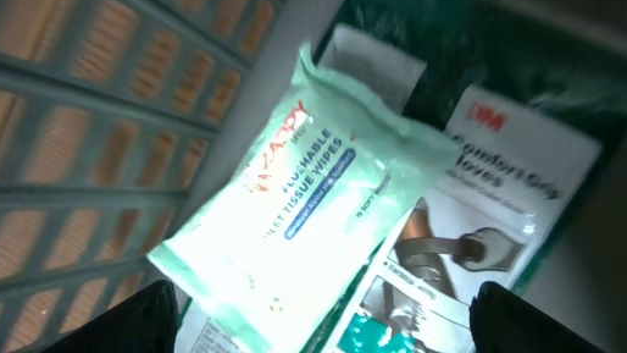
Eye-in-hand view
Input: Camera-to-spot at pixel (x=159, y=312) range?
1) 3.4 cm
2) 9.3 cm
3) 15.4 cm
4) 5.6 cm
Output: 2
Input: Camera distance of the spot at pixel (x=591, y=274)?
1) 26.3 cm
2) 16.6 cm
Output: 2
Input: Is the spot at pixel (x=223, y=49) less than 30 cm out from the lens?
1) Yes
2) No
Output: 1
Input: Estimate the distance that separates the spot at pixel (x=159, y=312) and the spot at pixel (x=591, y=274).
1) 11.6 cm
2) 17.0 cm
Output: 2
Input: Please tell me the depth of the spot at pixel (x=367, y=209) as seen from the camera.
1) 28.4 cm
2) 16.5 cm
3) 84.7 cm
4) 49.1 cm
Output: 2
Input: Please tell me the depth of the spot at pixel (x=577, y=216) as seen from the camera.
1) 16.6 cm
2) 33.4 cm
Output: 1
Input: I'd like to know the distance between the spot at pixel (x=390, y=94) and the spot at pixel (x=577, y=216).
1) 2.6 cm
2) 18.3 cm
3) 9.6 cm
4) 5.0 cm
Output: 3
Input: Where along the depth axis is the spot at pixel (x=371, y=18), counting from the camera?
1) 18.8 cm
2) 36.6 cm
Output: 1
